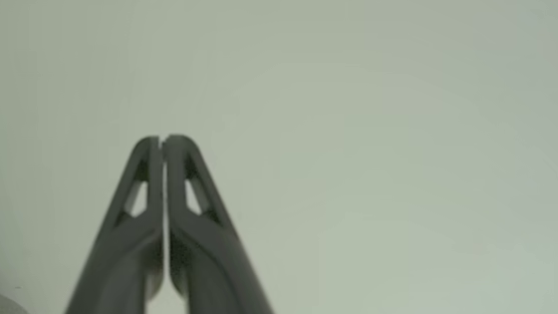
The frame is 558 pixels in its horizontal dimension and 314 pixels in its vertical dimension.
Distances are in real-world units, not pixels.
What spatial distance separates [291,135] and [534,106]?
301 mm

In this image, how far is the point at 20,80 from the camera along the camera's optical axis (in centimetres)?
54.8

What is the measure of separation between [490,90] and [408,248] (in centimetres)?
28.2

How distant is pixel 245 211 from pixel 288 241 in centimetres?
9.5

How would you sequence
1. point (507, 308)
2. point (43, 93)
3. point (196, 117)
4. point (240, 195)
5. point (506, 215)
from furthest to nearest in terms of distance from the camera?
point (507, 308)
point (506, 215)
point (240, 195)
point (196, 117)
point (43, 93)

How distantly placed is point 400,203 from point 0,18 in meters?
0.60

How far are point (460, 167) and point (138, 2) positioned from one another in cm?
49.0

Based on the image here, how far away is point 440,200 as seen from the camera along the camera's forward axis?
0.78m

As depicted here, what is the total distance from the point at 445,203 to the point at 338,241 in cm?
15.9

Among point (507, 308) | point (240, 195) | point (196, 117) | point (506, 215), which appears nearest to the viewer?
point (196, 117)

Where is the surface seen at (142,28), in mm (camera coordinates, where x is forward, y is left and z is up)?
(540, 154, 149)

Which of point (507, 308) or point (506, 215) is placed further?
point (507, 308)

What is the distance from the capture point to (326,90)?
0.64 metres

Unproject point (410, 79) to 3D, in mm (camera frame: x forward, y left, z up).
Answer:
(648, -157, 96)

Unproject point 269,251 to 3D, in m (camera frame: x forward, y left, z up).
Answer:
(0.804, 0.017, -0.147)

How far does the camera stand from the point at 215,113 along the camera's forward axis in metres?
0.63

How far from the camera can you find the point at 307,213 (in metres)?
0.77

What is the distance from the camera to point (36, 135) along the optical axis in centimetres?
59.9

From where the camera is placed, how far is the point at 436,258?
85.7 cm

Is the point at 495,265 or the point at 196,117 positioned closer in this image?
the point at 196,117

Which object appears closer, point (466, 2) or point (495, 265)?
point (466, 2)

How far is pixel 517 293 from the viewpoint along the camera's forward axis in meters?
0.94

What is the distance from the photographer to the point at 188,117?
24.69 inches
